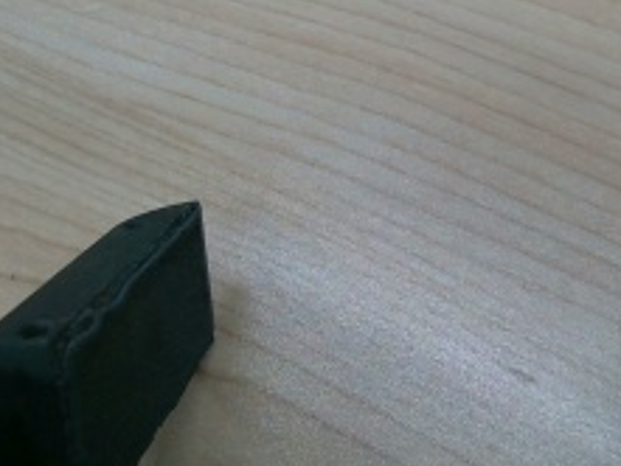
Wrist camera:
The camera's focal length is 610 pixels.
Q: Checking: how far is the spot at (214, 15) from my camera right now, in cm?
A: roughly 14.4 cm
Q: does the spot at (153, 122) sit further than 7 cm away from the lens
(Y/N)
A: Y
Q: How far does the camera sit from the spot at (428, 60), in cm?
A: roughly 13.0 cm
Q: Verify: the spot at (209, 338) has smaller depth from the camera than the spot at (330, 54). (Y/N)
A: Y
